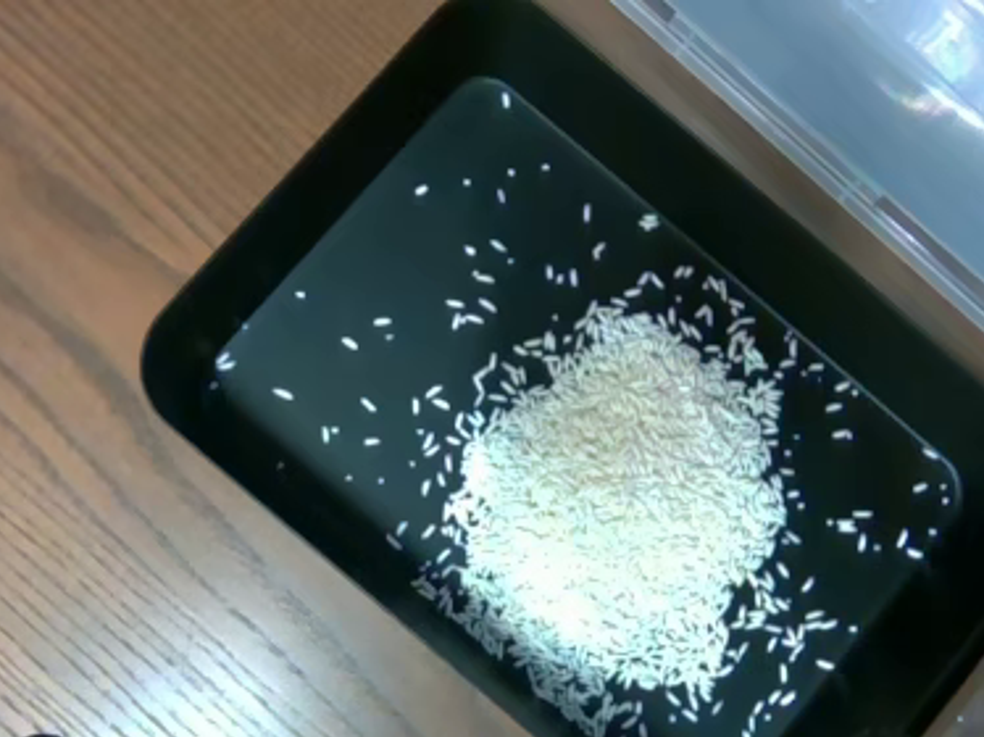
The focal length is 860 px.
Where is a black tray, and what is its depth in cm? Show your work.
Pixel: (490, 93)
Edge pixels: (299, 166), (933, 709)
Span in pixels = sqrt((933 - 299)**2 + (709 - 166)**2) = 835 px
Physical span ~ 28.4 cm
Depth = focal length * physical span / span in pixels = 860 * 28.4 / 835 = 29.3 cm
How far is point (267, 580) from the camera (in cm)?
30.8
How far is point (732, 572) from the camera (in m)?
0.313
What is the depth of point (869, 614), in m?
0.314
